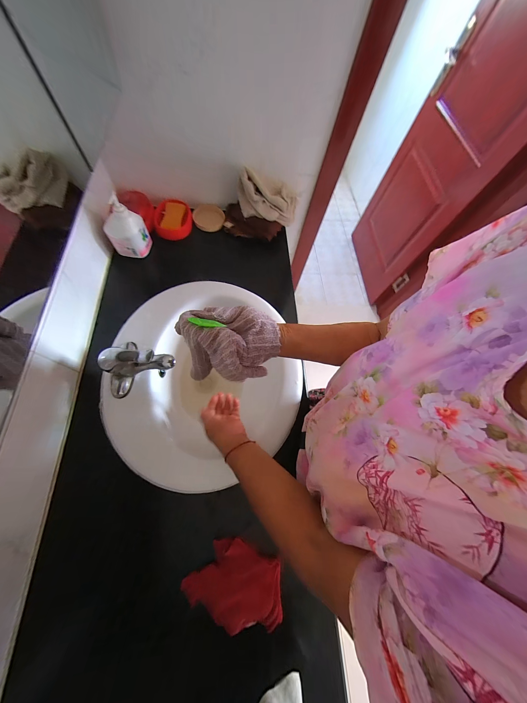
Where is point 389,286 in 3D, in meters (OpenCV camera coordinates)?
(0.815, -0.423, 1.437)

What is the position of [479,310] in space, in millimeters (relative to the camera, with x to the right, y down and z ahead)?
(183, -35, 187)

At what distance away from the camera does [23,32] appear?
16.52 inches

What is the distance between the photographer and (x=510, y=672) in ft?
0.298

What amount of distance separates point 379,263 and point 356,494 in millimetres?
1747

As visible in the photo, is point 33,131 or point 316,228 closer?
point 33,131

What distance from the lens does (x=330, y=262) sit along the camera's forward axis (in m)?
1.841

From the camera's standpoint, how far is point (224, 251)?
804 mm

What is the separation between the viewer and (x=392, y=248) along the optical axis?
5.053ft

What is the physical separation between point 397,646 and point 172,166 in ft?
3.339

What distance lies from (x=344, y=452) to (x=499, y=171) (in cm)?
129.4

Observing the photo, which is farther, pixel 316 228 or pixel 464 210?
pixel 464 210

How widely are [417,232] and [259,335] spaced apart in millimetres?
1348

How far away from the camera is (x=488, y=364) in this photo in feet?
0.530

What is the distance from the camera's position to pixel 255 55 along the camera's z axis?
54.3cm

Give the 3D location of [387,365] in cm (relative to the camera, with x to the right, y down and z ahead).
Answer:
(13.5, 1.5, 24.2)

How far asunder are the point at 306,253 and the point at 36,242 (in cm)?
104.7

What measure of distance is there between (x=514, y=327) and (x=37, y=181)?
38.27 inches

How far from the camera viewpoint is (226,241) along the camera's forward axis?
76.5cm

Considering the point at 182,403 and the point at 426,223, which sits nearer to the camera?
the point at 182,403

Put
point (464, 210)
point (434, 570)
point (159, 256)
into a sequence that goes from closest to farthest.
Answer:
point (434, 570), point (159, 256), point (464, 210)

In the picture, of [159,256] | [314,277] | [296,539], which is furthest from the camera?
[314,277]

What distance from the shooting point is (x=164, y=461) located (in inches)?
17.34
